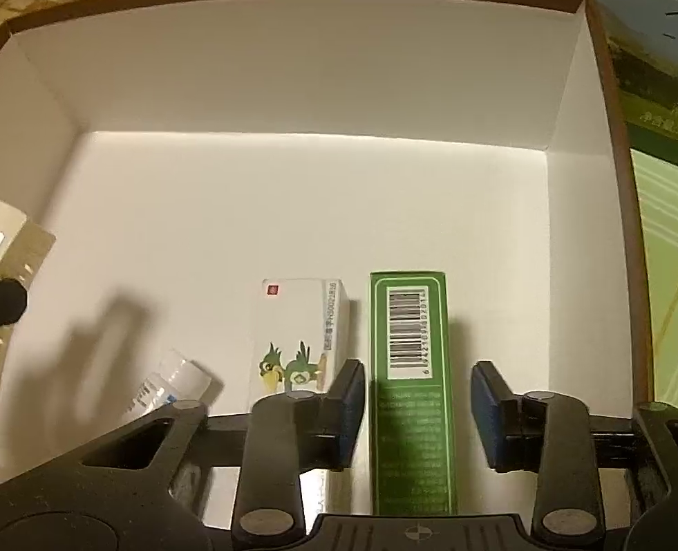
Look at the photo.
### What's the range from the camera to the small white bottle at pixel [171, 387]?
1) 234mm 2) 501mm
1

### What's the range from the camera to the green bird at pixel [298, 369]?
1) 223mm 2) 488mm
1

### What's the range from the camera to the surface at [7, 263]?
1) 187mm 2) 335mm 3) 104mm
1

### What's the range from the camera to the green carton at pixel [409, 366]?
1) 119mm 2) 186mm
2

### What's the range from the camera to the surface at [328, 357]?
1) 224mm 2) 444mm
1

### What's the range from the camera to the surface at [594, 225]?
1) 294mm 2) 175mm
2

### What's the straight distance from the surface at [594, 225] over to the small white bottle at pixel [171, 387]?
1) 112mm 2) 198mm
2

